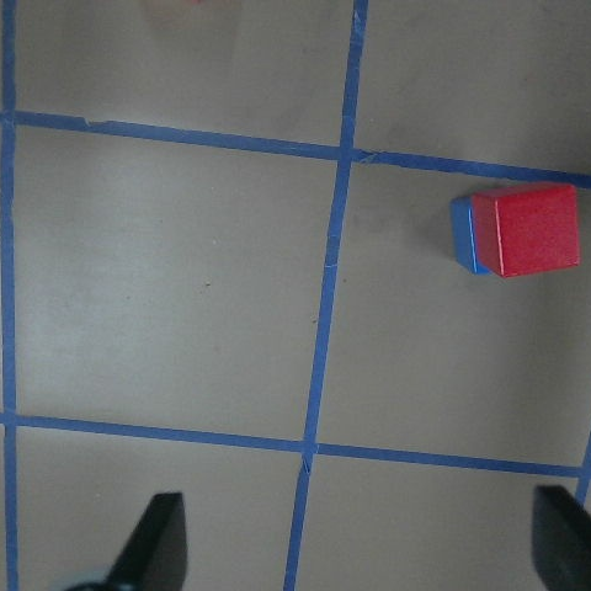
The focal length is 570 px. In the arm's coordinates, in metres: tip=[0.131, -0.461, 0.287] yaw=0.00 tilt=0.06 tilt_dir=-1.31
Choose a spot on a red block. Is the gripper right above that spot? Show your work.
Red block: pixel (525, 222)
Where the gripper would land: (323, 307)
Error right in the image ≈ 0.119 m
Error up in the image ≈ 0.067 m
Image right, in the arm's axes = (cos(yaw), sin(yaw)) = (cos(0.00), sin(0.00)) = (1.000, 0.000)
Image up, in the arm's axes = (-sin(yaw), cos(yaw)) = (0.000, 1.000)
Move = error right · image right + error up · image up = 0.119 · (1.000, 0.000) + 0.067 · (0.000, 1.000) = (0.119, 0.067) m
Target = tip + move = (0.131, -0.461) + (0.119, 0.067) = (0.250, -0.394) m
Distance to move = √(0.119² + 0.067²) = 0.137 m
Lined up (within 0.02 m)? 0.137 ≥ 0.02, so no
